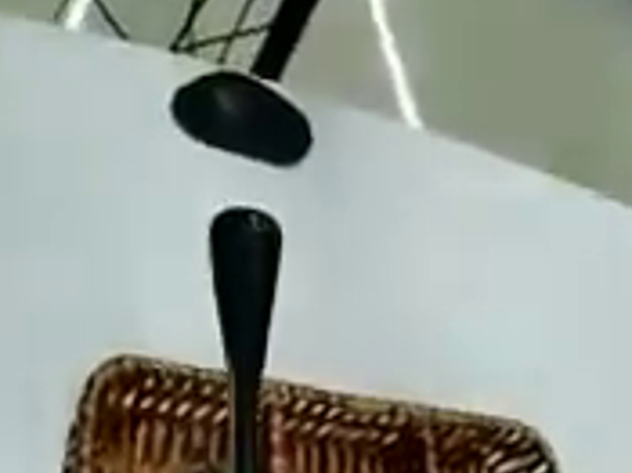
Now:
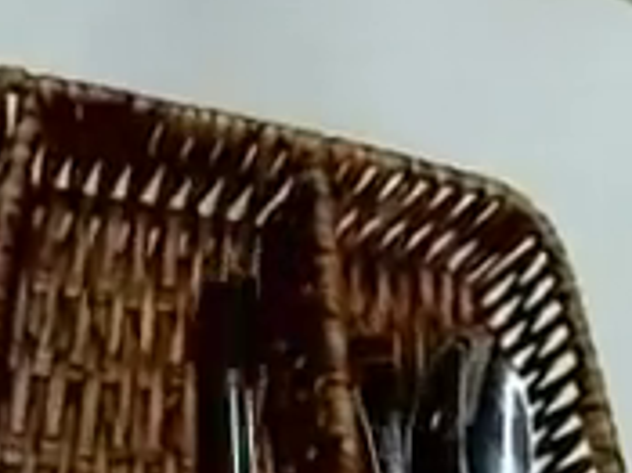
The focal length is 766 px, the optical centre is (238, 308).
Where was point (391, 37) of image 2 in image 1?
[441, 277]
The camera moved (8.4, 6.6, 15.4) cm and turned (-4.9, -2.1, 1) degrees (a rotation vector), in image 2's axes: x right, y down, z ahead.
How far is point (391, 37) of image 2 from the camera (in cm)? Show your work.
In image 1: (441, 277)
Lens distortion: too large to triangulate
Depth: about 35.7 cm
